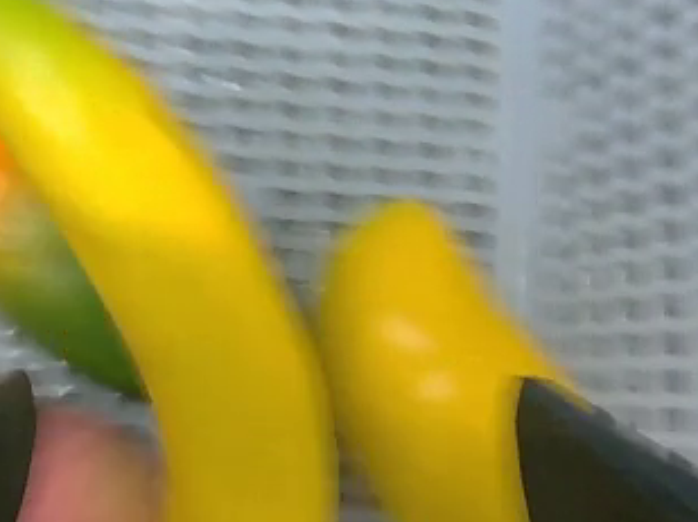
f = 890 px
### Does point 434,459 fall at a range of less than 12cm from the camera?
nope

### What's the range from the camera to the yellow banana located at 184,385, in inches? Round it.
about 8in

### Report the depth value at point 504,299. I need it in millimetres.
about 291mm

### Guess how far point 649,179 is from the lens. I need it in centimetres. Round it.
about 25cm

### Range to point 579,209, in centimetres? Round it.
about 27cm

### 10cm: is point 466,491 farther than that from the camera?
yep

